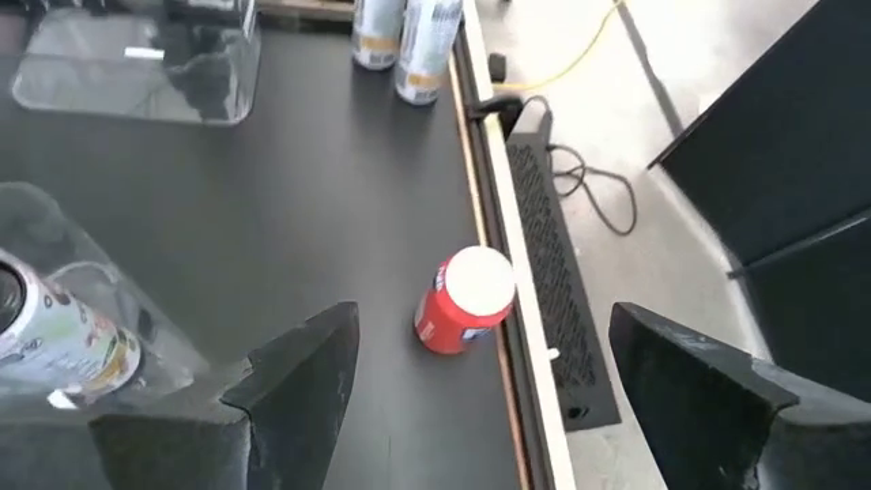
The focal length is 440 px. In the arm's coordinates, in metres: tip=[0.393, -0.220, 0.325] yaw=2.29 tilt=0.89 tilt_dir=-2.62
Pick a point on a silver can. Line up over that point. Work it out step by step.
Silver can: at (68, 353)
Going straight down, the gripper lands at: (365, 441)
Gap right in the image ≈ -0.198 m
Gap up in the image ≈ 0.036 m
Image right, in the arm's axes = (cos(yaw), sin(yaw)) = (cos(2.29), sin(2.29)) = (-0.659, 0.752)
Image up, in the arm's axes = (-sin(yaw), cos(yaw)) = (-0.752, -0.659)
Move = gap right × image right + gap up × image up = -0.198 × (-0.659, 0.752) + 0.036 × (-0.752, -0.659) = (0.103, -0.173) m
Target = tip + move = (0.393, -0.220) + (0.103, -0.173) = (0.496, -0.393) m
Distance to move = √(0.103² + (-0.173)²) = 0.201 m
Lined up before the move (within 0.02 m)? 0.201 ≥ 0.02, so no
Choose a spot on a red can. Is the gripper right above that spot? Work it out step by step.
Red can: at (467, 300)
Going straight down, the gripper lands at: (365, 441)
Gap right in the image ≈ 0.056 m
Gap up in the image ≈ 0.087 m
Image right, in the arm's axes = (cos(yaw), sin(yaw)) = (cos(2.29), sin(2.29)) = (-0.659, 0.752)
Image up, in the arm's axes = (-sin(yaw), cos(yaw)) = (-0.752, -0.659)
Move = gap right × image right + gap up × image up = 0.056 × (-0.659, 0.752) + 0.087 × (-0.752, -0.659) = (-0.102, -0.015) m
Target = tip + move = (0.393, -0.220) + (-0.102, -0.015) = (0.291, -0.235) m
Distance to move = √((-0.102)² + (-0.015)²) = 0.103 m
Lined up (within 0.02 m)? 0.103 ≥ 0.02, so no
